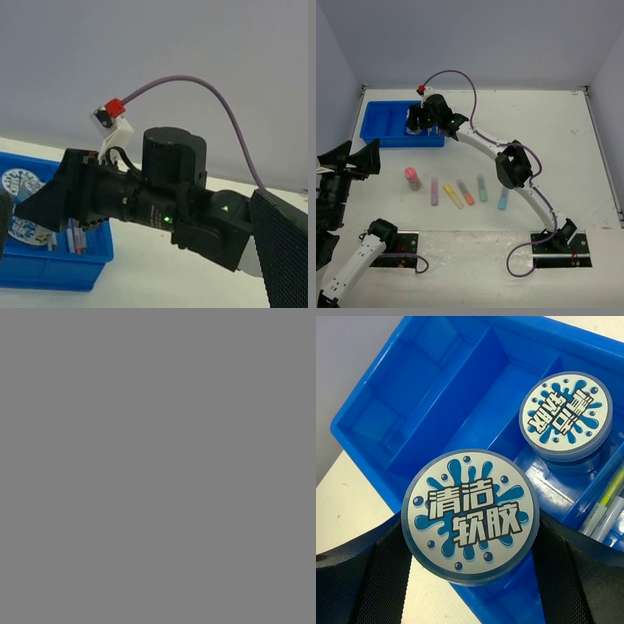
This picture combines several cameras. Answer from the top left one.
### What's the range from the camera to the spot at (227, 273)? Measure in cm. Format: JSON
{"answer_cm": 75.7}

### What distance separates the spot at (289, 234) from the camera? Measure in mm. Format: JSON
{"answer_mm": 112}

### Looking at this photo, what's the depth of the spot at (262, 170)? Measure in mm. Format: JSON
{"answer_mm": 1063}

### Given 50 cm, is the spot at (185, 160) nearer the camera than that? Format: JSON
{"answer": true}

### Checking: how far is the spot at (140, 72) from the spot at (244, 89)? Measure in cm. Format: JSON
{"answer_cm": 24.3}

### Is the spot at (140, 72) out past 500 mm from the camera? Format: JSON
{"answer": true}

